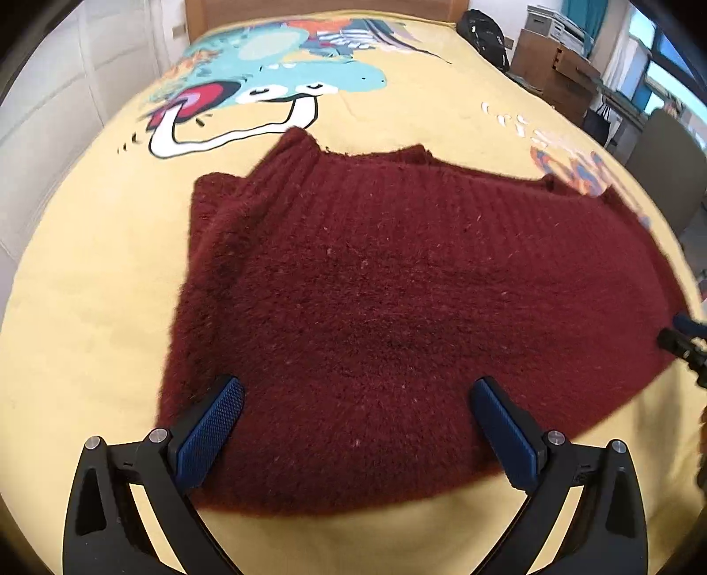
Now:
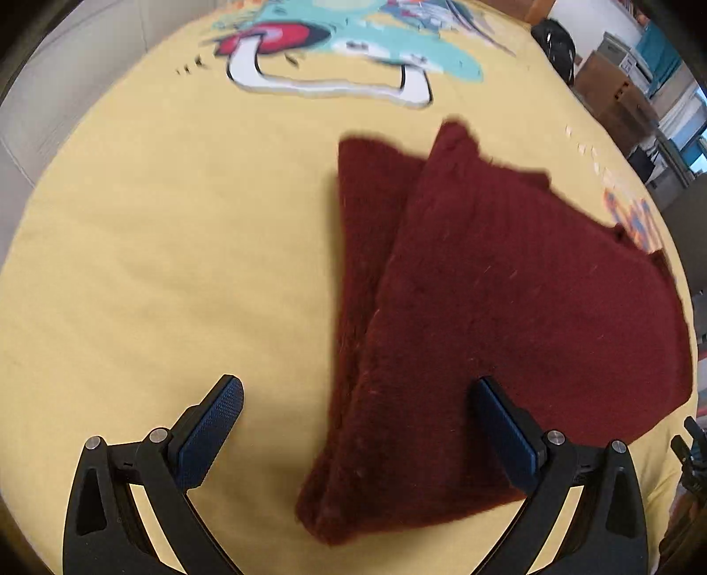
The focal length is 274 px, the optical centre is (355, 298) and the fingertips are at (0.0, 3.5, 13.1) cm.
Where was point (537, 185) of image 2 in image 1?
[406, 161]
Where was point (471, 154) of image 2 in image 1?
[310, 153]
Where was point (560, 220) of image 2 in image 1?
[444, 186]
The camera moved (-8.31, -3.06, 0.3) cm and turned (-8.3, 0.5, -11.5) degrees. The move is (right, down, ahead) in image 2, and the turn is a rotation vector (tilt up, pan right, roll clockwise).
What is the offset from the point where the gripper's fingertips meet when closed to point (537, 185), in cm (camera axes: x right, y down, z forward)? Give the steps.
Match in image 1: (406, 161)
Lens distortion: too large to triangulate
Depth ≈ 17.1 cm
Right of the camera ≈ 14.7 cm
Down from the camera ≈ -9.1 cm
Offset = (right, down, depth) - fingertips = (14.7, -9.1, 17.1) - (0.0, 3.5, 13.1) = (14.7, -12.6, 4.0) cm
Between the fingers? no
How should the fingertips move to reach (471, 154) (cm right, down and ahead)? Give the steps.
Match in image 1: (310, 153)
Lens distortion: too large to triangulate
Depth ≈ 15.8 cm
Right of the camera ≈ 8.1 cm
Down from the camera ≈ -10.0 cm
Offset = (right, down, depth) - fingertips = (8.1, -10.0, 15.8) - (0.0, 3.5, 13.1) = (8.1, -13.5, 2.7) cm
Between the fingers? no
